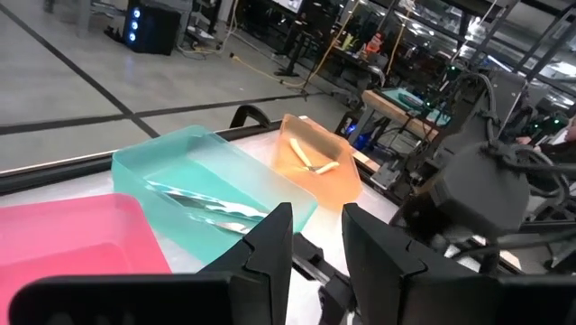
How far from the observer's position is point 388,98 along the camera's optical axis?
2.079 m

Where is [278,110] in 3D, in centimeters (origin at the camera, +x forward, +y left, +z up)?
(336.1, 11.3, 59.3)

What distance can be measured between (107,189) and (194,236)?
146mm

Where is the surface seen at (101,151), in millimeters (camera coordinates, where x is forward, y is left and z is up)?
(1699, 1087, 66)

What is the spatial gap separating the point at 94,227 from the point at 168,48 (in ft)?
11.444

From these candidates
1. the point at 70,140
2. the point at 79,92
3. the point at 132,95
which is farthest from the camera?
the point at 132,95

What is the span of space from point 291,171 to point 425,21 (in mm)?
4840

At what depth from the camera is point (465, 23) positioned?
13.721 ft

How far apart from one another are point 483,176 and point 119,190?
399 millimetres

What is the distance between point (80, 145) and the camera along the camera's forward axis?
5.452 feet

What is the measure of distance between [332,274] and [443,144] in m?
0.183

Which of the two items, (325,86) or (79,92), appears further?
(325,86)

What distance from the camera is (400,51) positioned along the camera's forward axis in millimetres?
4447

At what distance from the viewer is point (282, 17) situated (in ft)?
16.841

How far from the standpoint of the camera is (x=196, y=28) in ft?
13.826

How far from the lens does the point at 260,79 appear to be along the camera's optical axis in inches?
158.74

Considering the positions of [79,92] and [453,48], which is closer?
[79,92]

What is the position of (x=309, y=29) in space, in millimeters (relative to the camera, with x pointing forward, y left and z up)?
(4128, -306, 1877)

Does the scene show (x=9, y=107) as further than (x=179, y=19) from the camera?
No

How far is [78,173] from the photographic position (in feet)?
1.303

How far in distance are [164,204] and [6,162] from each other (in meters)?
1.561

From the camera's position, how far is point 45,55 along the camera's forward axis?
7.530 ft

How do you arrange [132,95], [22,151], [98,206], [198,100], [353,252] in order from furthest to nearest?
[198,100] → [132,95] → [22,151] → [98,206] → [353,252]
